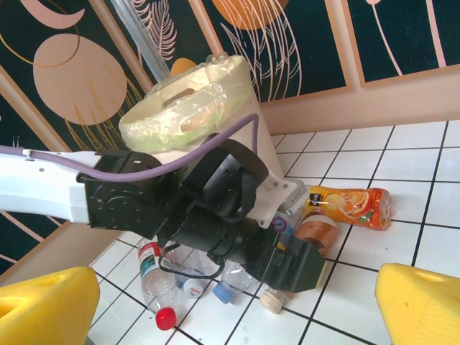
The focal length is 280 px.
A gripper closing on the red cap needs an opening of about 32 millimetres.
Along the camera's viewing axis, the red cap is 443 millimetres out.
